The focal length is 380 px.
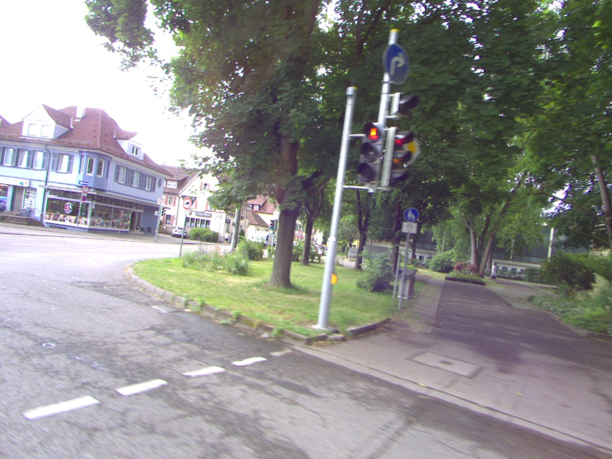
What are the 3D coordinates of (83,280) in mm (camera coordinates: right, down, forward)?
(-5368, 1182, 9226)

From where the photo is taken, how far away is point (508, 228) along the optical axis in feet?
106

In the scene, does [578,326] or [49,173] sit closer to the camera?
[578,326]

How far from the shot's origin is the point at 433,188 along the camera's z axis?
64.0 ft

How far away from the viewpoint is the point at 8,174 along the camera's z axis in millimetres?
35896

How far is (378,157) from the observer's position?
5801mm

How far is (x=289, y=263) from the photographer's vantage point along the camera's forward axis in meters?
11.4

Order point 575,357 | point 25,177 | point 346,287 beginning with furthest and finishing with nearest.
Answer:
point 25,177 > point 346,287 > point 575,357

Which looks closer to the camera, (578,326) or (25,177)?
(578,326)

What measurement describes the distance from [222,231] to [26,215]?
24.2m

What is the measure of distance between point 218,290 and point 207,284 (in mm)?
1467

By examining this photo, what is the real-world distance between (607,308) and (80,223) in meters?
37.3

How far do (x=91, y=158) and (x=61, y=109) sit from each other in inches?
436

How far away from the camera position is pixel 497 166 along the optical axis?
7.85m

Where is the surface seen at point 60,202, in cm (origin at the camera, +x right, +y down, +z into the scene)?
(-2365, -250, 3713)

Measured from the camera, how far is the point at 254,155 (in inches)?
378

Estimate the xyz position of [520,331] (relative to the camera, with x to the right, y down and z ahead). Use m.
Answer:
(5.63, 2.58, 9.70)

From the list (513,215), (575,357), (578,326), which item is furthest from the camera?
(513,215)

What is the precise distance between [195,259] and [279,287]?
621 centimetres

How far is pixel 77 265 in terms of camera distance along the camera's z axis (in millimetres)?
12120

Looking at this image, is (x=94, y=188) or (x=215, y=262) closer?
(x=215, y=262)

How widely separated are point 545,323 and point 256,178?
1005 centimetres

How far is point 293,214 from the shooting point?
11.3 meters
